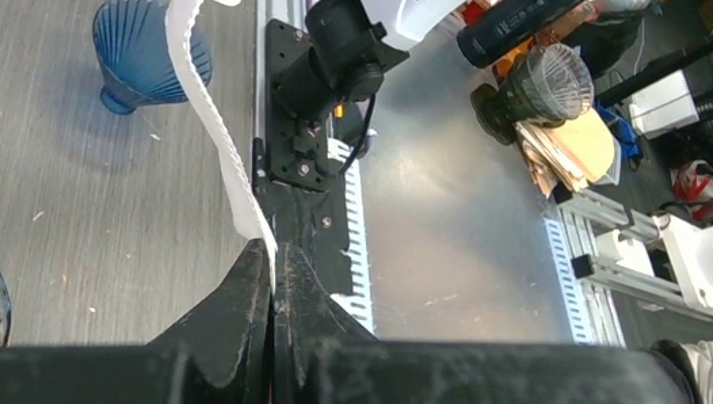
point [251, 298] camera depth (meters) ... 0.101
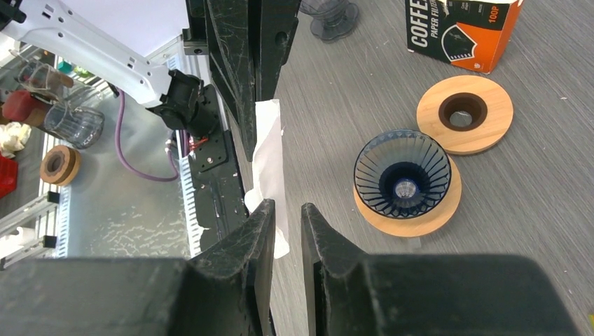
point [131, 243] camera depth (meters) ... 0.618
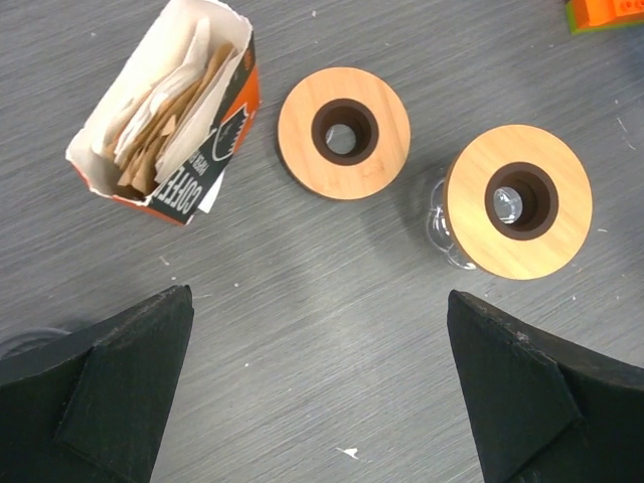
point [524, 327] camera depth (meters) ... 0.105
